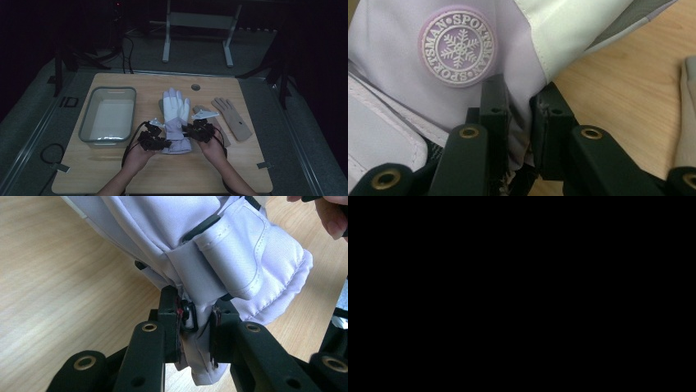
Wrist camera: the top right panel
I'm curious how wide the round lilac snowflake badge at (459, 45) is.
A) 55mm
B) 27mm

B

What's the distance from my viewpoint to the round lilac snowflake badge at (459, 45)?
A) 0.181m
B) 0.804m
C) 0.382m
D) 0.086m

D

